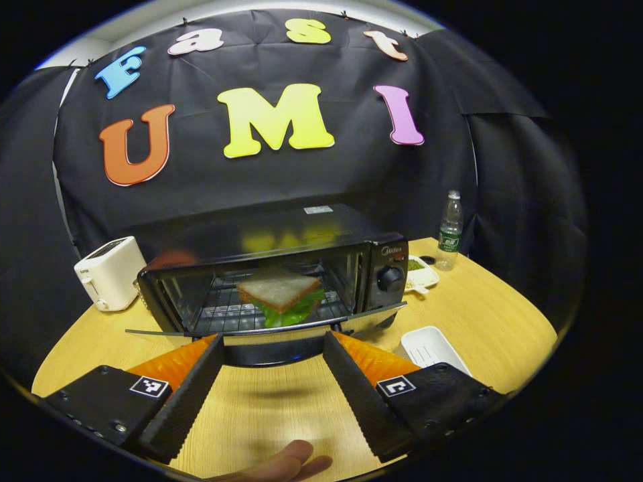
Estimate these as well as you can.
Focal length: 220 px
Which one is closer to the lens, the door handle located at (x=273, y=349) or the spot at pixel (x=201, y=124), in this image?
door handle located at (x=273, y=349)
